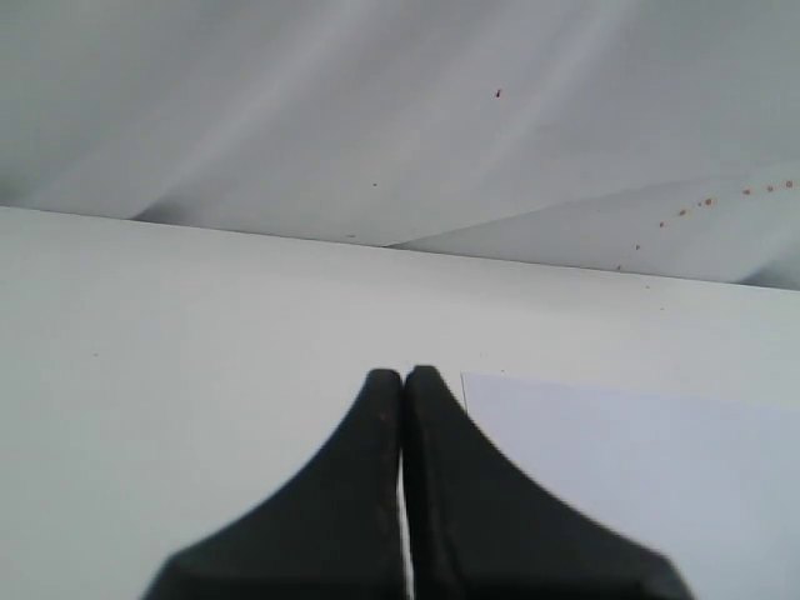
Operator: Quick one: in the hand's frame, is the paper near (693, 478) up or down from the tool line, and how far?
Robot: down 21.1 centimetres
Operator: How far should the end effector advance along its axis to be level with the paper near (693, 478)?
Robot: 25.1 centimetres
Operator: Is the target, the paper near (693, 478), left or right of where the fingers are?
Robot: right
